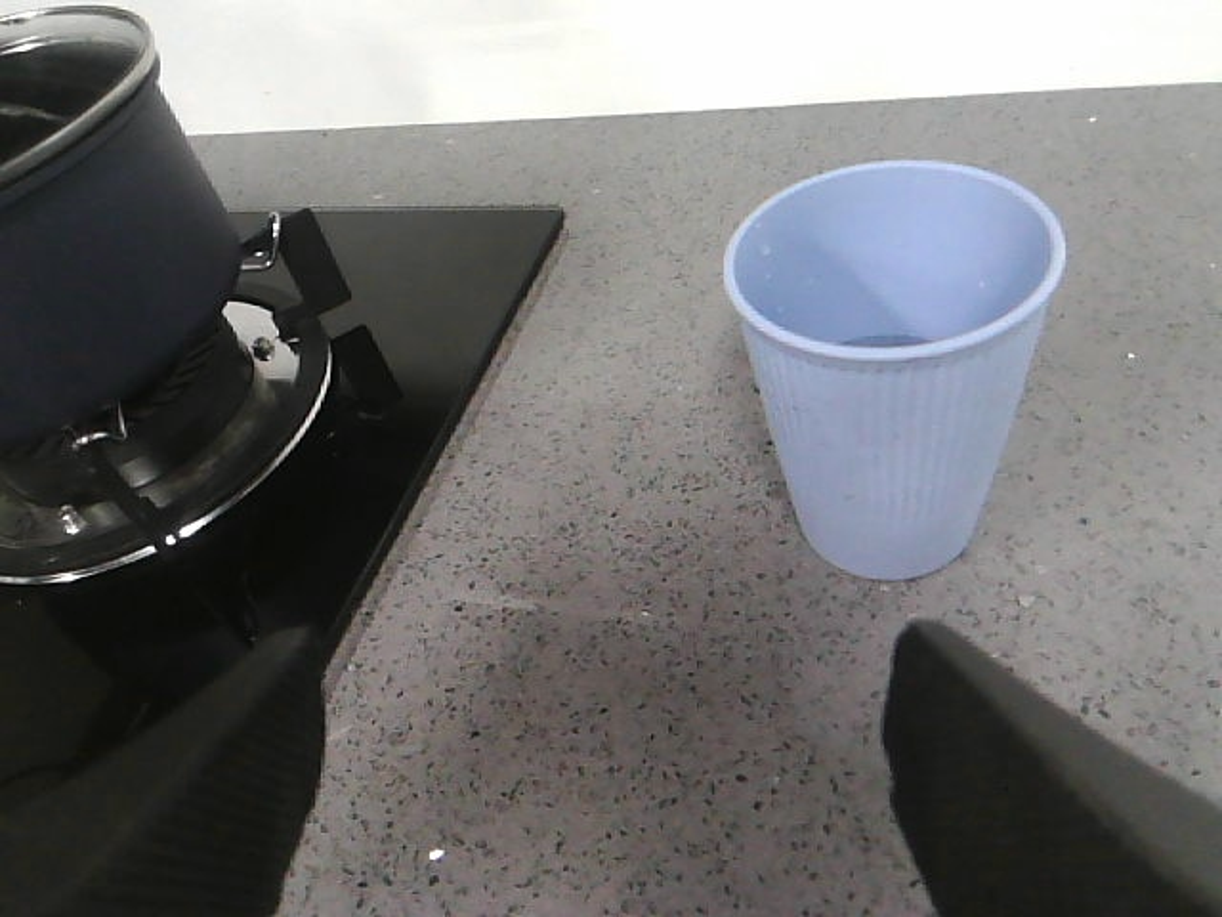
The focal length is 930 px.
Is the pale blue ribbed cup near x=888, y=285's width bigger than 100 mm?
no
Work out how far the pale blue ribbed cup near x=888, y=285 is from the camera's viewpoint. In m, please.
about 0.281 m
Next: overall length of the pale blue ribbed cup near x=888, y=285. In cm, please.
about 11.4 cm
